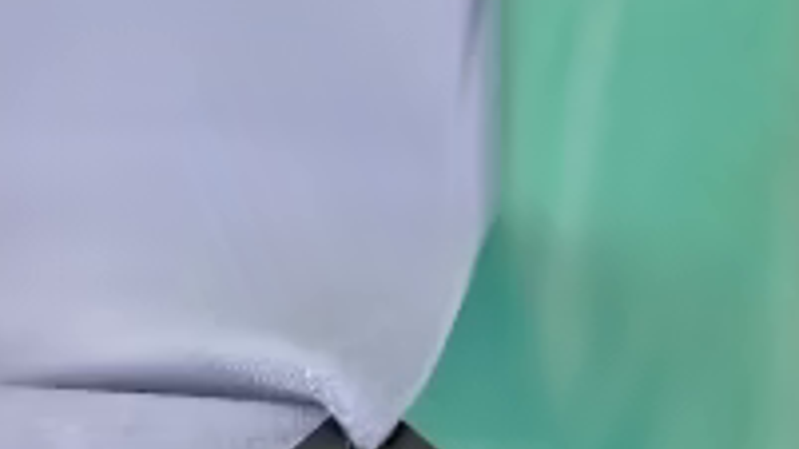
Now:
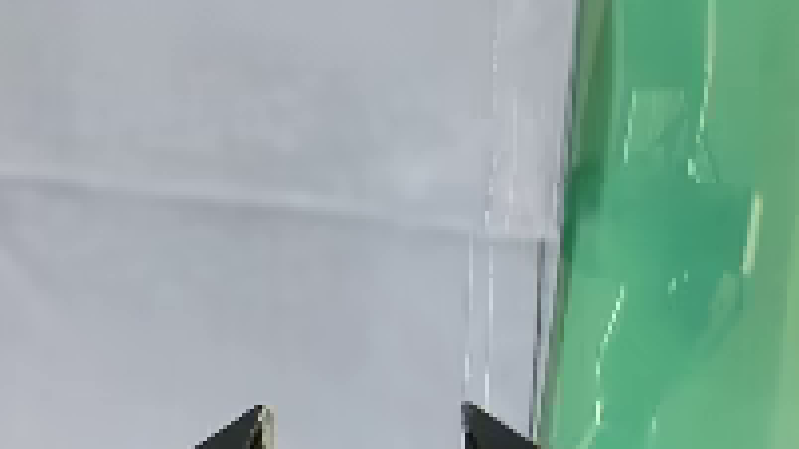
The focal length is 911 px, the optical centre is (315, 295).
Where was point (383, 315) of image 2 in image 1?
out of view
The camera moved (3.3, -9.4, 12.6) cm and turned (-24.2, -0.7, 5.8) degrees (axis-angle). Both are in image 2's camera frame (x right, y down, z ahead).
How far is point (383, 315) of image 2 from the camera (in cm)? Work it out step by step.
Same point in image 1: out of view, so can't triangulate
Estimated depth ≈ 27.8 cm
